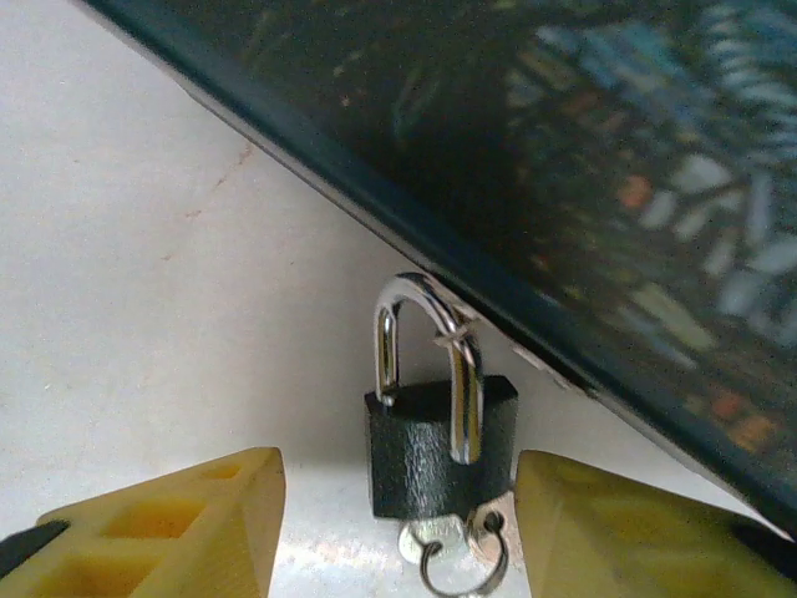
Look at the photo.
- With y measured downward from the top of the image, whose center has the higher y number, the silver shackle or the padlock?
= the padlock
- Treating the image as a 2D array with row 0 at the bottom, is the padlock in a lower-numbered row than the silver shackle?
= yes
